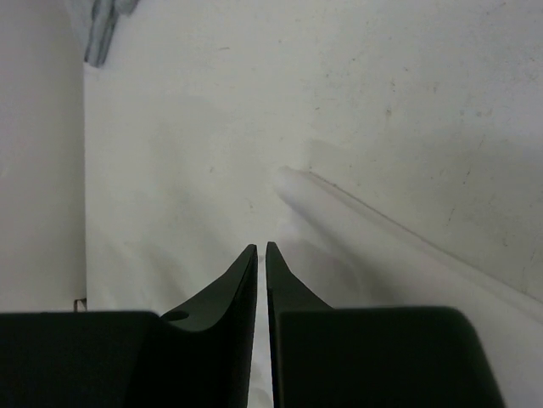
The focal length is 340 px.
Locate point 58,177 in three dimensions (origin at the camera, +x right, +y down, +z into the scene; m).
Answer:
(-0.379, -0.053, 0.584)

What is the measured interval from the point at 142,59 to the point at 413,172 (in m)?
0.310

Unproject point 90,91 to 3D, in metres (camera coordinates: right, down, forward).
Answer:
(-0.273, -0.173, 0.494)

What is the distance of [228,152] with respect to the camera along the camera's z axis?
0.234 meters

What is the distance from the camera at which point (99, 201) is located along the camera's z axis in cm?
49.9

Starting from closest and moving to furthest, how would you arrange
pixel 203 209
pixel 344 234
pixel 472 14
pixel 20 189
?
pixel 472 14 → pixel 344 234 → pixel 203 209 → pixel 20 189

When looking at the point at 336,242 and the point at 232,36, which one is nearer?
the point at 336,242

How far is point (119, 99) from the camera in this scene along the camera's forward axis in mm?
401

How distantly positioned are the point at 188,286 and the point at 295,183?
6.40 inches

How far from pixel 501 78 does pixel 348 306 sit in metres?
0.115

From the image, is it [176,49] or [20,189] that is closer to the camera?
[176,49]

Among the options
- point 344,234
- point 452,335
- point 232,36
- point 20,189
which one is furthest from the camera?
point 20,189

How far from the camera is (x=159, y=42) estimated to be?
0.305 m

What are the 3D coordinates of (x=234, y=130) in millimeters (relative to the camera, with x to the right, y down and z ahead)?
(-26, -52, 227)

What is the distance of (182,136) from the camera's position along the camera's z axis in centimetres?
28.4

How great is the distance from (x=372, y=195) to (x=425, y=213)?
0.025m

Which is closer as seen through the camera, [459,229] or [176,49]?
[459,229]

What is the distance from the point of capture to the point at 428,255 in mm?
133

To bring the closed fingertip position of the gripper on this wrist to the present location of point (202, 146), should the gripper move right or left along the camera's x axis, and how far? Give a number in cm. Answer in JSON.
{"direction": "left", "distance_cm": 5.0}

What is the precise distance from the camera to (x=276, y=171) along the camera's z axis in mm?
199

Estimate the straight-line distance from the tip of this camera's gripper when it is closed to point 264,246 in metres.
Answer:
0.063

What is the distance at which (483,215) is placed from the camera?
118 millimetres

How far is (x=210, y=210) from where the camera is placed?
0.845 ft

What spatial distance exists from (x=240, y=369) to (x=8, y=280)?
681 mm

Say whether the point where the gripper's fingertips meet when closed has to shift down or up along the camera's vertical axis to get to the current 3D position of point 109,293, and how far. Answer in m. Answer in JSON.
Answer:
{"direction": "down", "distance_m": 0.108}

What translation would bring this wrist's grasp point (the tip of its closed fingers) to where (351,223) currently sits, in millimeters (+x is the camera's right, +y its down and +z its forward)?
(42, -12, 10)

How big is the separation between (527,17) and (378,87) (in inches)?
2.11
